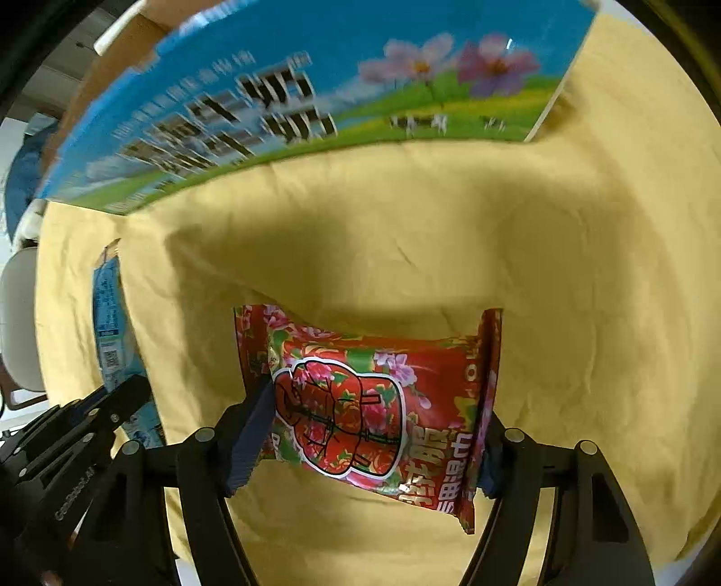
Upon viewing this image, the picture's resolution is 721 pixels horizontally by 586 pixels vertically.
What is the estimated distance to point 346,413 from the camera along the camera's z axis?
0.090 m

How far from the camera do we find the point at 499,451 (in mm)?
67

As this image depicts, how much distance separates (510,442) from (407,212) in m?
0.105

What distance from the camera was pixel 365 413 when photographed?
0.287ft

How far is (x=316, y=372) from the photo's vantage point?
3.77 inches

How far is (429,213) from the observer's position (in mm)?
124

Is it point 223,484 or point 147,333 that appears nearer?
point 223,484

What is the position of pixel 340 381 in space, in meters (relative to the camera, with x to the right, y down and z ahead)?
(-0.006, 0.027, 0.092)

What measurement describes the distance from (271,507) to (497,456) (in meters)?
0.140

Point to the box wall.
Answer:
(315, 99)

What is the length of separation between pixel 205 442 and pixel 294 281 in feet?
0.285

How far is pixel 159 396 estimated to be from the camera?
142 mm

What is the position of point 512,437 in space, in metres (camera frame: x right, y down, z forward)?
(0.047, 0.041, 0.068)

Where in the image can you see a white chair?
(17, 325)

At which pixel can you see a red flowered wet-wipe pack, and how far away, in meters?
(360,397), 0.088 meters

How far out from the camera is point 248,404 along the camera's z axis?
89 millimetres

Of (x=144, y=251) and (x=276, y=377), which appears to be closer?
(x=276, y=377)

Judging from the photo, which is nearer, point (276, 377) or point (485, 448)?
point (485, 448)

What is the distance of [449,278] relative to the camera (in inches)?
4.79

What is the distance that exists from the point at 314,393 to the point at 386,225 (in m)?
0.081
